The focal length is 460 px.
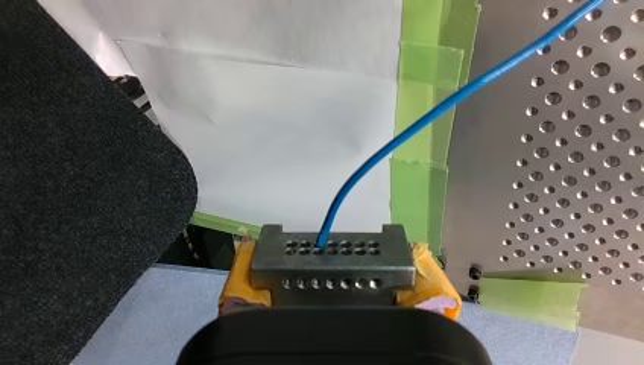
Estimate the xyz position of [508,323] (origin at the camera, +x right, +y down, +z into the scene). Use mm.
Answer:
(167, 116, 417)

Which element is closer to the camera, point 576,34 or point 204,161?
point 576,34

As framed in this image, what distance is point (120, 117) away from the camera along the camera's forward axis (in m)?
0.45

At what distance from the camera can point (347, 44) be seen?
11.83 inches

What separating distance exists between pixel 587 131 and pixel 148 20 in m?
0.34

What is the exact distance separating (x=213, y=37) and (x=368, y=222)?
0.659 feet

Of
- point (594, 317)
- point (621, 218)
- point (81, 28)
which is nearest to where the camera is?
point (621, 218)

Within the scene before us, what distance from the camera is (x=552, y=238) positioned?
34.1cm

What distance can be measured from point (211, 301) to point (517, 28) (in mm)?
384

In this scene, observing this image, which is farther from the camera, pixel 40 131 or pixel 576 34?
pixel 40 131

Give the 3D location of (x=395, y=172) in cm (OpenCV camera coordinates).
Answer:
(5.6, -1.8, 35.7)

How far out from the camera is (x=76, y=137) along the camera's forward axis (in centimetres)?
41.8

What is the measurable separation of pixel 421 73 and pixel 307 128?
108mm

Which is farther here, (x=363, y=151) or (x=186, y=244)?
(x=186, y=244)

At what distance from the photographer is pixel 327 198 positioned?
0.41 m

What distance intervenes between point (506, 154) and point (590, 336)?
20.7cm

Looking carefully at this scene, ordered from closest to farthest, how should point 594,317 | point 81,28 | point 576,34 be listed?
1. point 576,34
2. point 594,317
3. point 81,28

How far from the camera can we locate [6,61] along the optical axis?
0.38m

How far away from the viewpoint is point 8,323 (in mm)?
365

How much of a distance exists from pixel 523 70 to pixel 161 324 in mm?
457

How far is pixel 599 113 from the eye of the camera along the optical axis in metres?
0.27

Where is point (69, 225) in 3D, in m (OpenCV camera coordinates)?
(-0.227, 0.027, 0.409)

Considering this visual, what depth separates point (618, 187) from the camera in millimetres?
292
